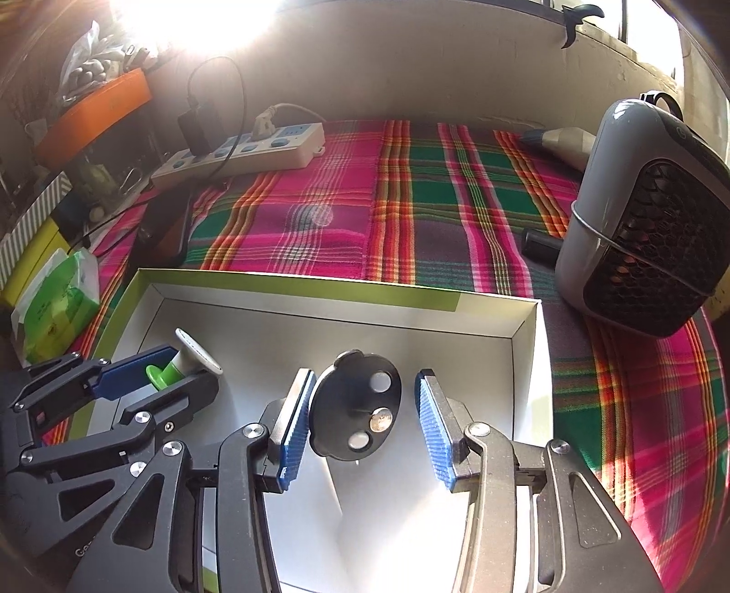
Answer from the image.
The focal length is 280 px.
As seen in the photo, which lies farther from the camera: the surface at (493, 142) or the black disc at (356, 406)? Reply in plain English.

As for the surface at (493, 142) and the black disc at (356, 406), the farther away is the surface at (493, 142).

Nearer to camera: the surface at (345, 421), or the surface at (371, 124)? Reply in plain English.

Between the surface at (345, 421) and the surface at (371, 124), the one more in the foreground is the surface at (345, 421).

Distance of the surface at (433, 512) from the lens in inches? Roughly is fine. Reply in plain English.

The distance between the lens and the surface at (433, 512) is 4 inches.

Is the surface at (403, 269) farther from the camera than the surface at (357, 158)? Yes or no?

no

